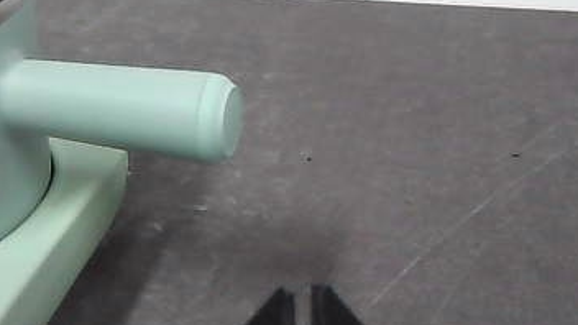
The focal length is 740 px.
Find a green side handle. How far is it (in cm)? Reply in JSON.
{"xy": [171, 112], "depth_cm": 24.7}
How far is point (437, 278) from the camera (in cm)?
35.4
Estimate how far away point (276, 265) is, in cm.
36.0
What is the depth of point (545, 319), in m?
0.331
